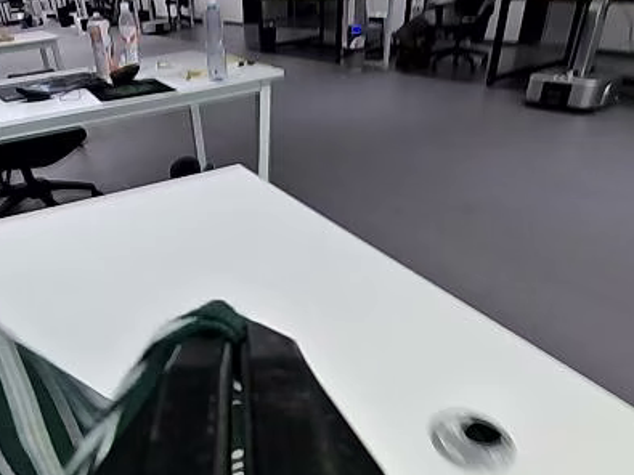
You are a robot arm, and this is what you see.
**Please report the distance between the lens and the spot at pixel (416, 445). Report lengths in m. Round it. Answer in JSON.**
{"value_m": 0.37}

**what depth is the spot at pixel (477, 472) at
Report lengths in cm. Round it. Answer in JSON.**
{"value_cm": 35}

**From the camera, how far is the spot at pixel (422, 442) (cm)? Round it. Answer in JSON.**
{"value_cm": 37}

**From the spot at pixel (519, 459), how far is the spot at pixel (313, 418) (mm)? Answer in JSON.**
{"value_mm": 357}

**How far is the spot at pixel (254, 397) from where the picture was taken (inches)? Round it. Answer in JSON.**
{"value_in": 3}

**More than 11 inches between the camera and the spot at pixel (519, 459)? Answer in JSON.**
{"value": true}

